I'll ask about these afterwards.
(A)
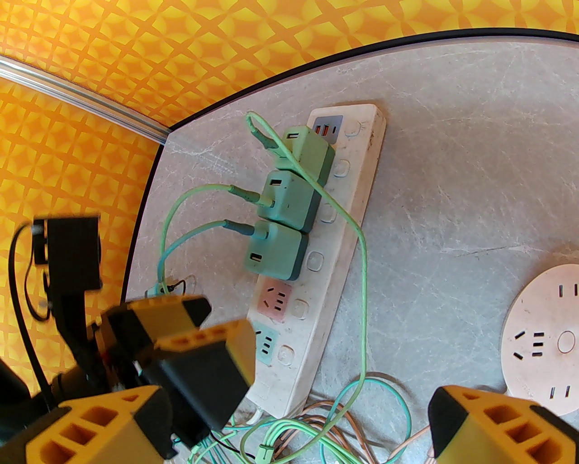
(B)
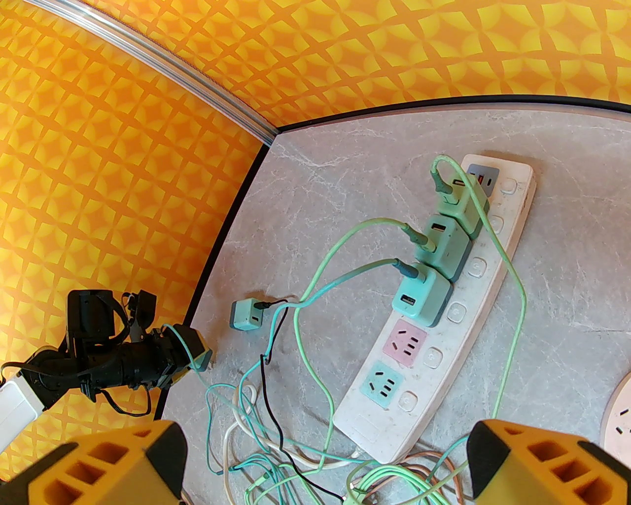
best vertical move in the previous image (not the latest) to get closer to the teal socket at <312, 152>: up
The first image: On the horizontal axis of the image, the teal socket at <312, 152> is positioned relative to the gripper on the right.
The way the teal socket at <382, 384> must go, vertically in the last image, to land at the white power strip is up.
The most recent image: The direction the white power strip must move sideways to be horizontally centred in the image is left.
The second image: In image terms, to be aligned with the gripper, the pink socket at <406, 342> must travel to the left.
